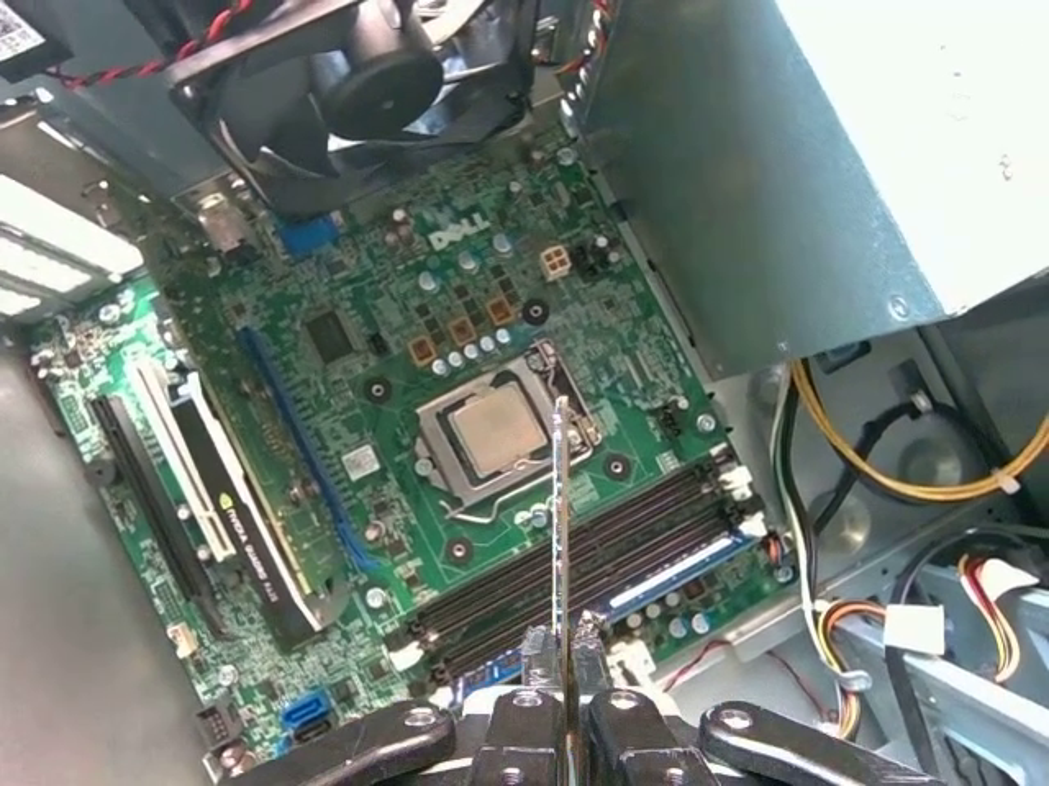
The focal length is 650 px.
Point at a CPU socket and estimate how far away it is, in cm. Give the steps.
Position in the image: (485, 438)
Opposite edges: (433, 466), (578, 392)
Span in pixels = sqrt((578 - 433)**2 + (466 - 392)**2) = 163 px
True span ~ 6.8 cm
Distance = focal length * true span / span in pixels = 650 * 6.8 / 163 = 27.1 cm
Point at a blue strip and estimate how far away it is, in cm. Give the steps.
Position in the image: (253, 343)
Opposite edges: (245, 328), (367, 569)
Span in pixels = sqrt((367 - 245)**2 + (569 - 328)**2) = 270 px
True span ~ 11.1 cm
Distance = focal length * true span / span in pixels = 650 * 11.1 / 270 = 26.7 cm
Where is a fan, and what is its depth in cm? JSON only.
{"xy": [336, 97], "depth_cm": 17.2}
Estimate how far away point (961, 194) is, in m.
0.144
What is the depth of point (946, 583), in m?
0.260
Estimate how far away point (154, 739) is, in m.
0.230
